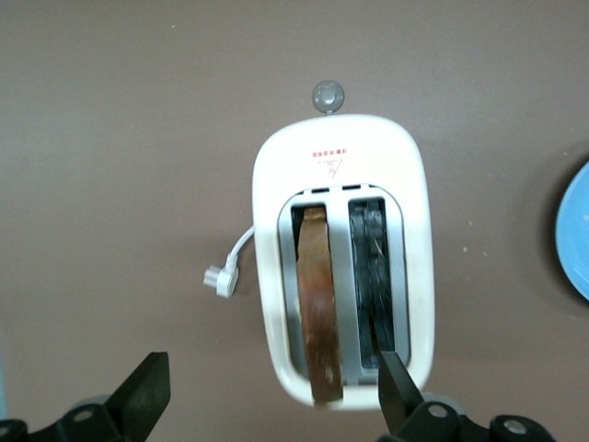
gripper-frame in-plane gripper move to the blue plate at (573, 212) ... Right: 29.9 cm / up: 5.7 cm.
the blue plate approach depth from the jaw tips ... 21.2 cm.
